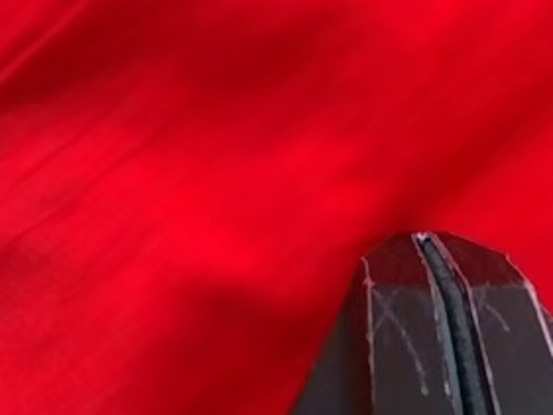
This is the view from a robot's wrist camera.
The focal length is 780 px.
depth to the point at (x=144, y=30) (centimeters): 9
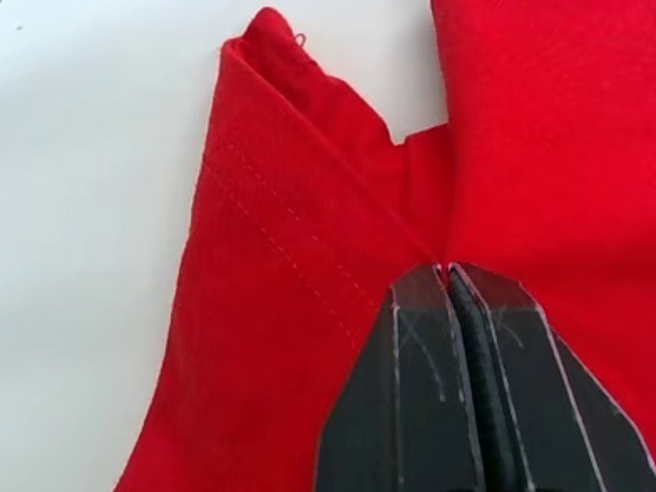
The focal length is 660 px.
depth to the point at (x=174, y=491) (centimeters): 10
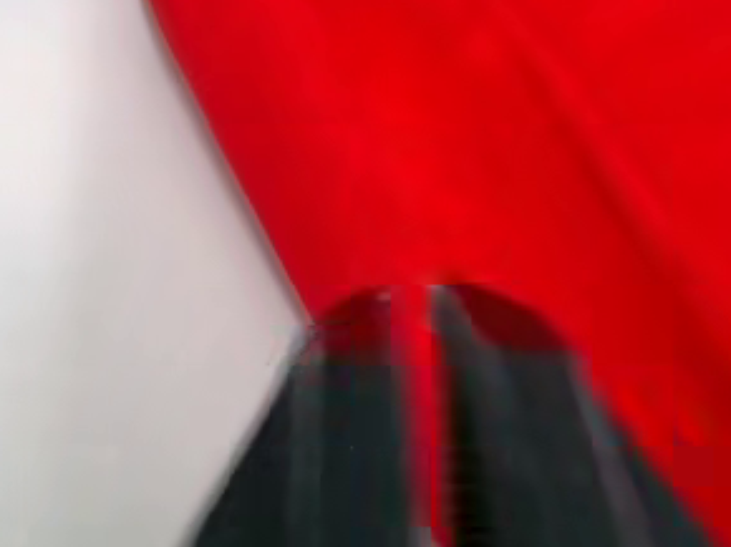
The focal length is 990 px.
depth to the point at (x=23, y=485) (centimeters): 14
